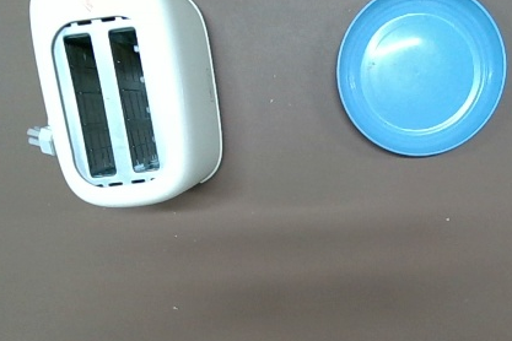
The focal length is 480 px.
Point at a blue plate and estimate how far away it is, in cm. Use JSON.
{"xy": [421, 54], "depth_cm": 56.5}
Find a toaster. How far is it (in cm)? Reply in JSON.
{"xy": [122, 48], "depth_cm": 44.0}
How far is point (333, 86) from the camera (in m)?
0.579
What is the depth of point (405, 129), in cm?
58.1
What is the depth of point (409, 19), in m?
0.555
